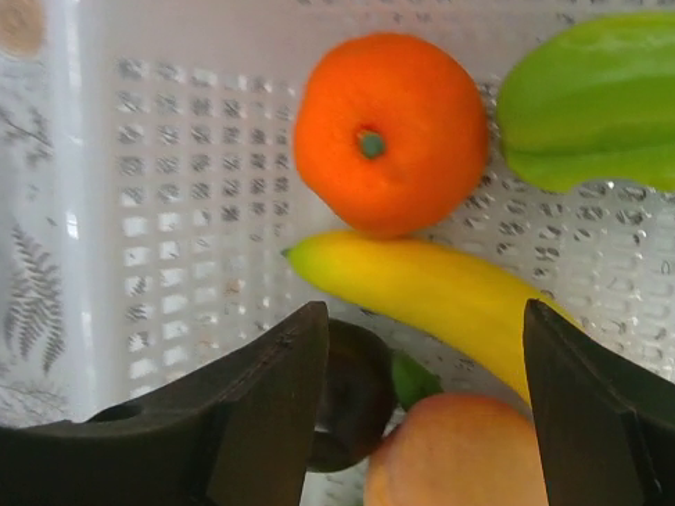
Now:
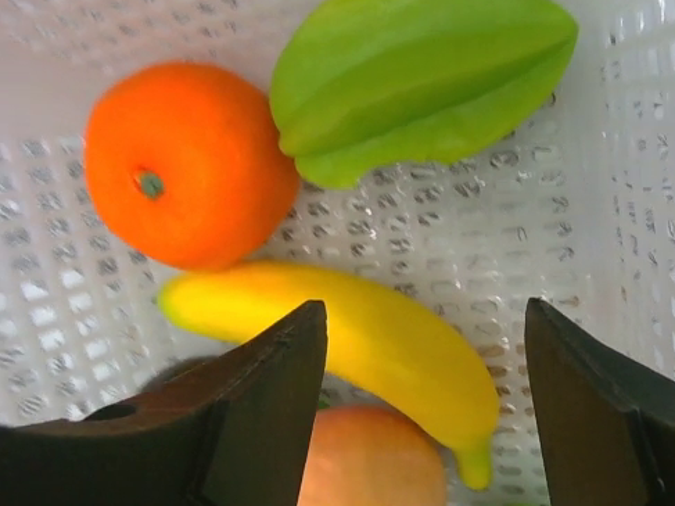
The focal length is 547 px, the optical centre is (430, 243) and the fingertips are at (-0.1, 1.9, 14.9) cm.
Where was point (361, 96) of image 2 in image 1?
[611, 114]
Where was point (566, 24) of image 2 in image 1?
out of view
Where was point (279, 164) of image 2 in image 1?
[481, 154]
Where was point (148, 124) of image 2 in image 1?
[387, 87]
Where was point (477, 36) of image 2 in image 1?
out of view
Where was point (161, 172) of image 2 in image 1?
[387, 135]
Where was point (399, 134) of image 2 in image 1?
[624, 155]
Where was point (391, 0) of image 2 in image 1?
[658, 35]
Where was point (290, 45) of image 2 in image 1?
[541, 49]
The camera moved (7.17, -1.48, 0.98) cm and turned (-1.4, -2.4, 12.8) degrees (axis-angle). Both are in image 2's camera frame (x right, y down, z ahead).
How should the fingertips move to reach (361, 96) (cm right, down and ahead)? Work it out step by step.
Same point in image 1: (611, 114)
Lens distortion: small
With the camera's turn undone = (611, 114) rotated by (1.4, 2.4, -12.8) degrees = (602, 58)
Parallax in x = 602 − 361 = 241 px
Pixels from centre = 602 − 430 = 172 px
Depth = (focal length × move right − pixels from centre × move ahead) ÷ parallax = (547 × 7.17 − 172 × 0.98) ÷ 241 = (3921.99 − 168.56) ÷ 241 = 3753.43 ÷ 241 = 15.6 cm
Right of the camera = (x − centre x) × depth ÷ focal length = (361 − 430) × 15.6 ÷ 547 = -2.0 cm
Down from the camera = (y − centre y) × depth ÷ focal length = (96 − 243) × 15.6 ÷ 547 = -4.2 cm
From the fingertips = (right, down, depth) − fingertips = (-2.0, -4.2, 15.6) − (-0.1, 1.9, 14.9) = (-1.9, -6.1, 0.7) cm
Between the fingers? no
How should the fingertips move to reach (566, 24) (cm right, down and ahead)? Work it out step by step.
Same point in image 1: out of view, so can't triangulate
Depth by eye ≈ 15.5 cm
Right of the camera = (x − centre x) × depth ÷ focal length = (566 − 430) × 15.5 ÷ 547 = 3.9 cm
Down from the camera = (y − centre y) × depth ÷ focal length = (24 − 243) × 15.5 ÷ 547 = -6.2 cm
From the fingertips = (right, down, depth) − fingertips = (3.9, -6.2, 15.5) − (-0.1, 1.9, 14.9) = (4.0, -8.1, 0.6) cm
Between the fingers? no
